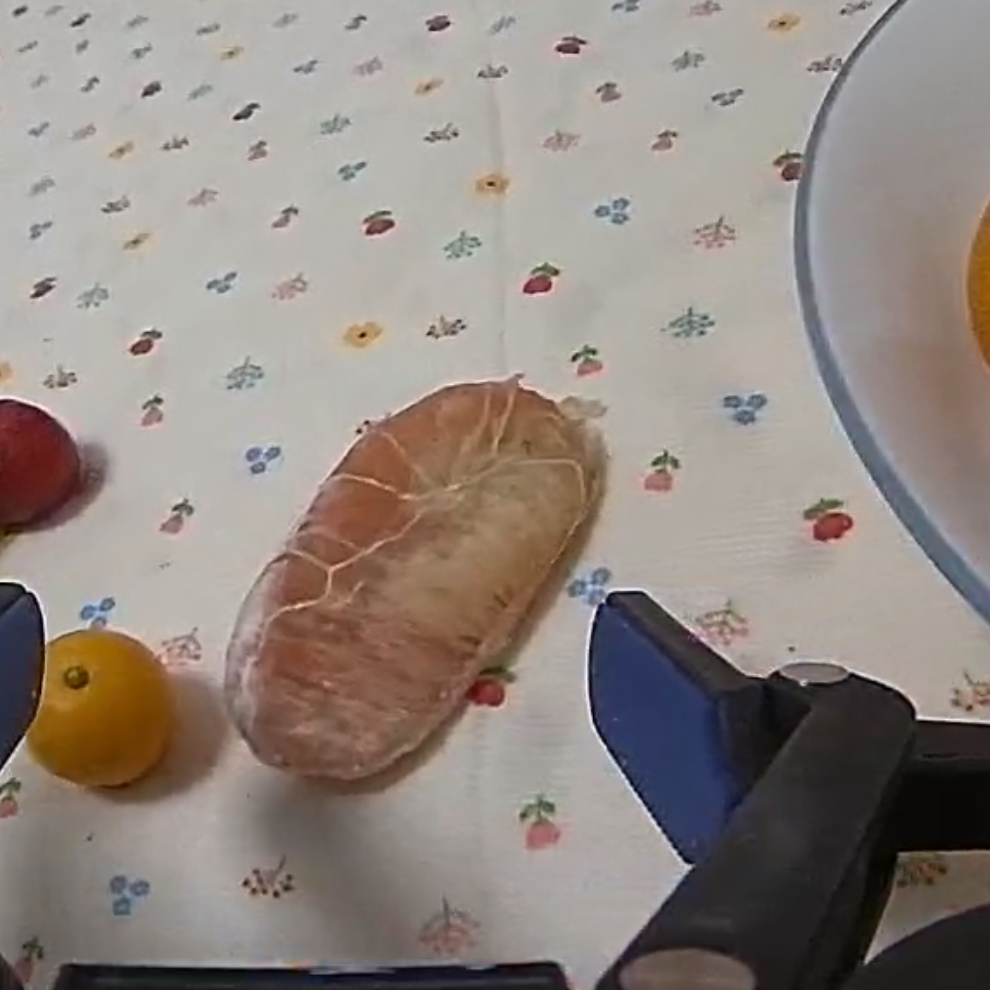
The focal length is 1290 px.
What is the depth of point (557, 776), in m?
0.168
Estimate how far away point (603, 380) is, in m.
0.220
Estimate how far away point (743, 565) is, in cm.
18.2
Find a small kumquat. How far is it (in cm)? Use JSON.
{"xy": [101, 709], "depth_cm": 18.5}
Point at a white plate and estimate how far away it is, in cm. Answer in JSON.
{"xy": [964, 406], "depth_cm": 16.1}
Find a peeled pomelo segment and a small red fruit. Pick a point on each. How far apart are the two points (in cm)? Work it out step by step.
Peeled pomelo segment: pixel (415, 579), depth ≈ 18.5 cm
Small red fruit: pixel (18, 462), depth ≈ 24.2 cm
Difference across the image ≈ 7.2 cm
Depth difference = 24.2 − 18.5 = 5.7 cm
Distance = √(difference across the image² + depth difference²) = √(7.2² + 5.7²) = 9.2 cm
